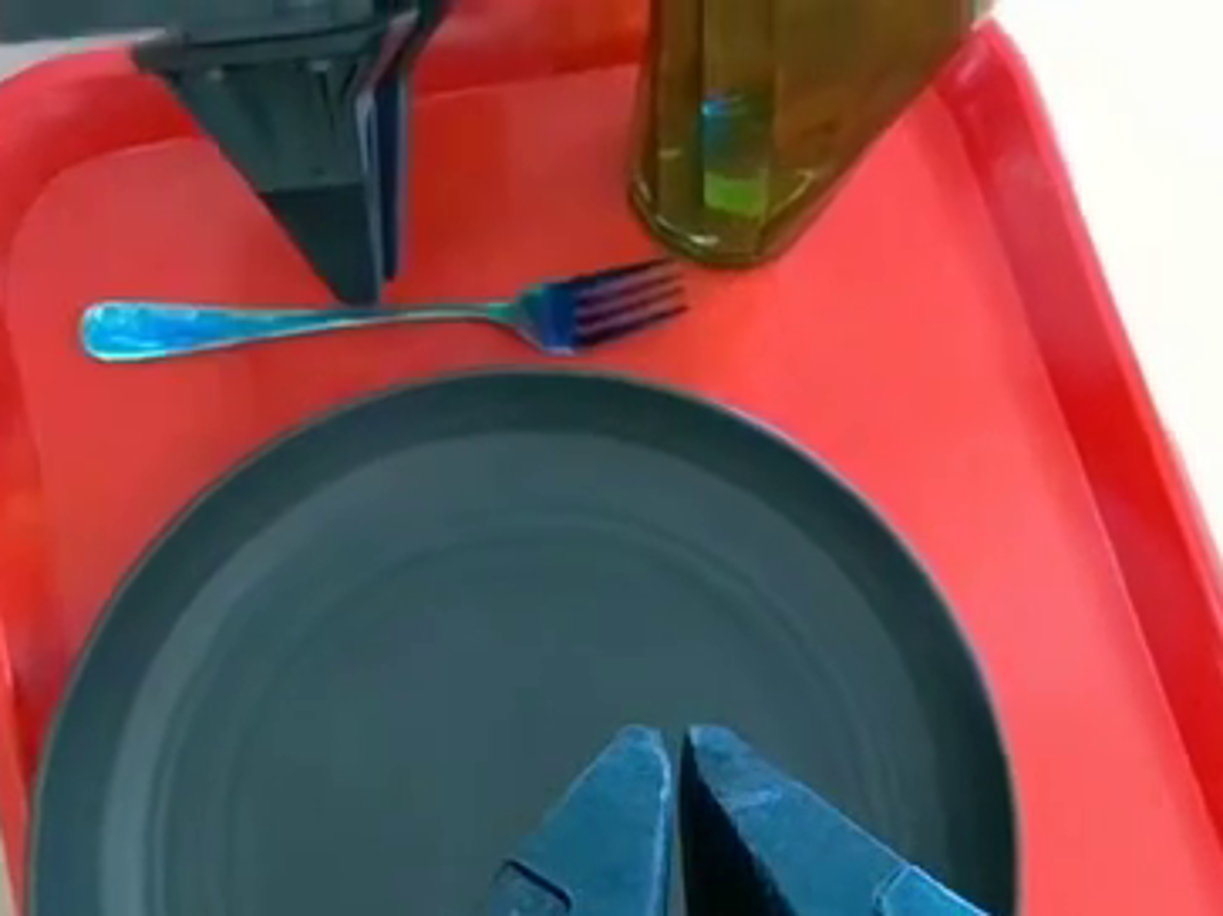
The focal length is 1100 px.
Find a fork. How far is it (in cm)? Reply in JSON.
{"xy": [591, 308], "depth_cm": 36.1}
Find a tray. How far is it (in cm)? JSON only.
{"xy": [921, 348], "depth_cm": 37.8}
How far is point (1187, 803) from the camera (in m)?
0.353
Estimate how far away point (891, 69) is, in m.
0.248
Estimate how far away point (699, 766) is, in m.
0.095
